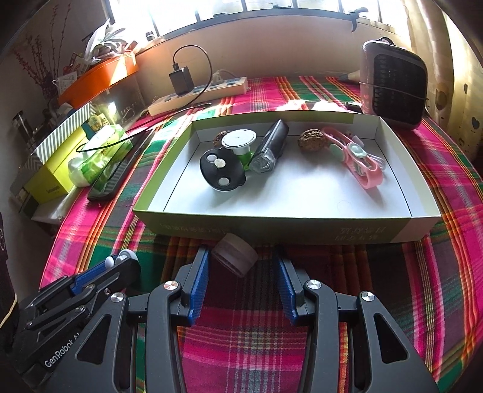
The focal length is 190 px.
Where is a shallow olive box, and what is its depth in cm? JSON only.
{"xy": [272, 229], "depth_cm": 11.3}
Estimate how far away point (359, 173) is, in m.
0.149
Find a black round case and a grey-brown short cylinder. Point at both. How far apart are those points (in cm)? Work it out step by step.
Black round case: at (222, 170), depth: about 16.6 cm
Grey-brown short cylinder: at (235, 254), depth: about 10.9 cm
Offset in the image plane: about 6.1 cm
Depth offset = 16.6 - 10.9 = 5.7 cm
Straight-line distance = sqrt(offset in the image plane^2 + depth offset^2) = sqrt(6.1^2 + 5.7^2) = 8.3 cm
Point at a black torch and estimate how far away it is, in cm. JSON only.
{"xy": [270, 148], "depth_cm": 16.3}
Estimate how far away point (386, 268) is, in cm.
9.9
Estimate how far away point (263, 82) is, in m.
0.399
